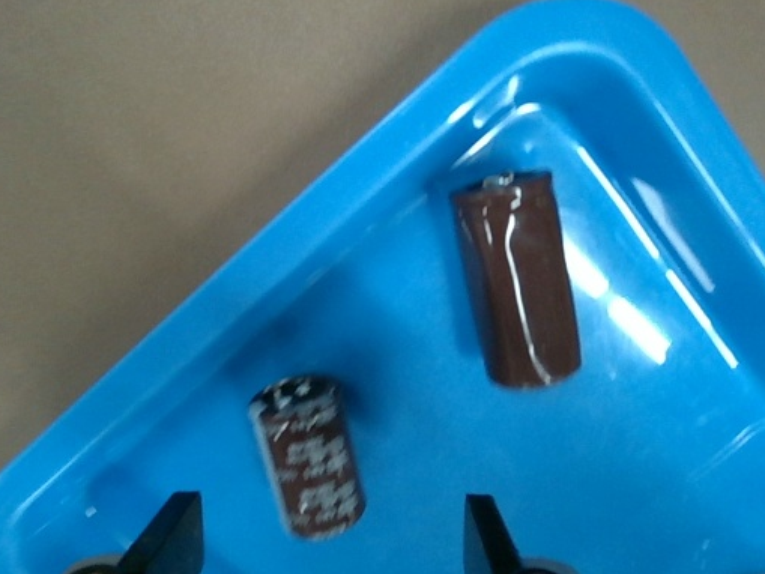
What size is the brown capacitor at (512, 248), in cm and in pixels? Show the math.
Physical size ~ 6.2 cm
Opposite edges: (499, 174), (536, 384)
Size in the image = sqrt((536 - 499)**2 + (384 - 174)**2) = 213 px
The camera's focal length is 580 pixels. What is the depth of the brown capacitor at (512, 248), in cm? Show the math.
Distance from the camera = focal length * physical size / size in the image = 580 * 6.2 / 213 = 16.9 cm
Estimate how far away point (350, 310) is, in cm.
19.1
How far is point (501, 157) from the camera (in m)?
0.179
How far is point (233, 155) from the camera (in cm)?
18.0
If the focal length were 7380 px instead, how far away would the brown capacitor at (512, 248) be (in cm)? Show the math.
Distance from the camera = focal length * physical size / size in the image = 7380 * 6.2 / 213 = 214.8 cm
